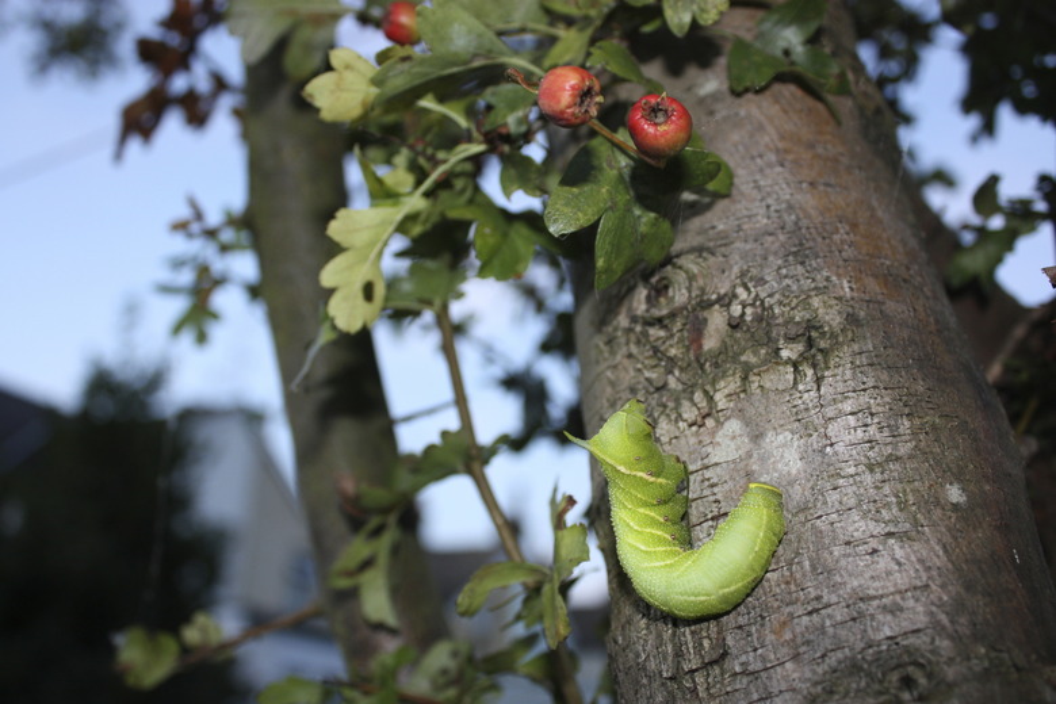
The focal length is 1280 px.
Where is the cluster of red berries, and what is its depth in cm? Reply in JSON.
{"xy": [642, 119], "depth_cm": 24.6}
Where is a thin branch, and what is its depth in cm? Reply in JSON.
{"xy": [471, 439], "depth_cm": 31.6}
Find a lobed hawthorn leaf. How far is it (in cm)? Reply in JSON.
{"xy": [360, 263], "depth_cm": 29.1}
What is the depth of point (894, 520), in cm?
22.7
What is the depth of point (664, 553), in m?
0.235
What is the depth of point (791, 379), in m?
0.244
